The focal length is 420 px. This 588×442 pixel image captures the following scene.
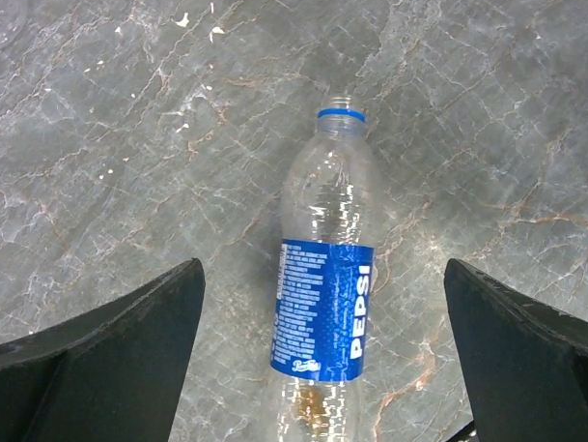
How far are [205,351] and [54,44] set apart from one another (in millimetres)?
238

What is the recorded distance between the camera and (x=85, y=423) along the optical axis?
0.080m

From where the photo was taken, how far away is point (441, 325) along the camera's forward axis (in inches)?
11.25

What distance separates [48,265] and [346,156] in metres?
0.215

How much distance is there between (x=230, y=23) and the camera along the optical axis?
0.300 meters

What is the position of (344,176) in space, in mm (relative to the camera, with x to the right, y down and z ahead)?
(31, -27, 250)

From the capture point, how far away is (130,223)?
0.973 ft

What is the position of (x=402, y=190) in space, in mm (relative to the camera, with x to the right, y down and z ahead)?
(77, -22, 291)

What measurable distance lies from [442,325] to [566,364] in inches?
8.95

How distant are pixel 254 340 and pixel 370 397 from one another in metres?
0.089

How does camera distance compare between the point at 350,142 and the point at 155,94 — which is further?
the point at 155,94

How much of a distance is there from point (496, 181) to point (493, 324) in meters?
0.217

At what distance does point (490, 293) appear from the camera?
10.7 centimetres

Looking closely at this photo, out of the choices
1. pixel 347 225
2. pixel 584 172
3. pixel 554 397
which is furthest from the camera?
pixel 584 172

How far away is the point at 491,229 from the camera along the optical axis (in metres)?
0.287

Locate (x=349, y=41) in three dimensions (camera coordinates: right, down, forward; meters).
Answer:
(0.040, -0.129, 0.297)

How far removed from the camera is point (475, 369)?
11.5 centimetres

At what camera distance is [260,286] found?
11.48 inches

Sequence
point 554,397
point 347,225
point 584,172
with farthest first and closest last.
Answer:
point 584,172 > point 347,225 > point 554,397

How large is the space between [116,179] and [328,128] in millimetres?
151

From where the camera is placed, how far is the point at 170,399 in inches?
4.82

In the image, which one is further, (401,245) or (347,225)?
(401,245)
